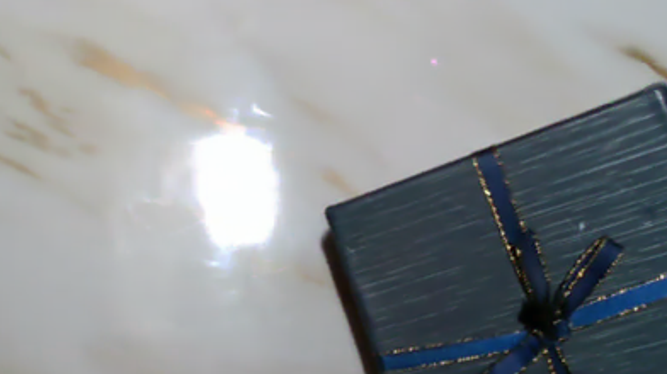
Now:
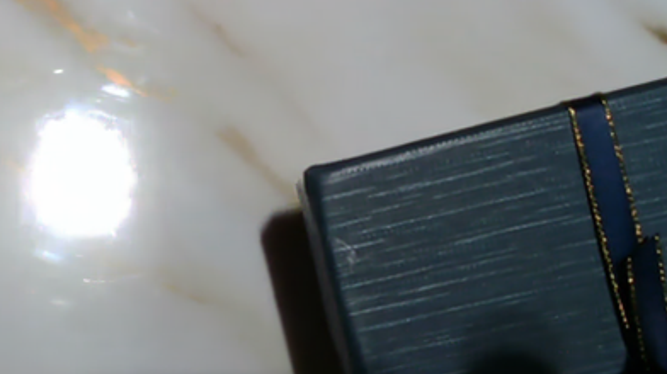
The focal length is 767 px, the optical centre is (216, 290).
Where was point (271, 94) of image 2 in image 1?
[352, 144]
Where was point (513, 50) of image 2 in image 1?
[518, 86]
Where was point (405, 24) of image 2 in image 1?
[438, 83]
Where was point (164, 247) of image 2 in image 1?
[294, 251]
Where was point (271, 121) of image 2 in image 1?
[354, 161]
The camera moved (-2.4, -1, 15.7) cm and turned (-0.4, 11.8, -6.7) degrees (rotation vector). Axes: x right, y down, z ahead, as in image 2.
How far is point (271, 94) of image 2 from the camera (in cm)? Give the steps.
Same point in image 1: (352, 144)
Lens distortion: small
Without the rotation = (352, 144) rotated by (0.4, -11.8, 6.7) degrees = (209, 148)
Parallax in x = 209 - 271 = -62 px
Pixels from centre = 209 - 216 = -7 px
Depth = (focal length · move right - pixels from centre · move ahead) / parallax = (767 · (-2.4) - (-7) · 15.7) / (-62) = (-1840.8 - (-109.9)) / (-62) = -1730.9 / (-62) = 27.9 cm
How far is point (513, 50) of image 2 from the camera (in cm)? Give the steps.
Same point in image 1: (518, 86)
Lens distortion: small
Without the rotation = (518, 86) rotated by (0.4, -11.8, 6.7) degrees = (368, 118)
Parallax in x = 368 - 513 = -145 px
Pixels from centre = 368 - 216 = 152 px
Depth = (focal length · move right - pixels from centre · move ahead) / parallax = (767 · (-2.4) - 152 · 15.7) / (-145) = (-1840.8 - 2386.4) / (-145) = -4227.2 / (-145) = 29.2 cm
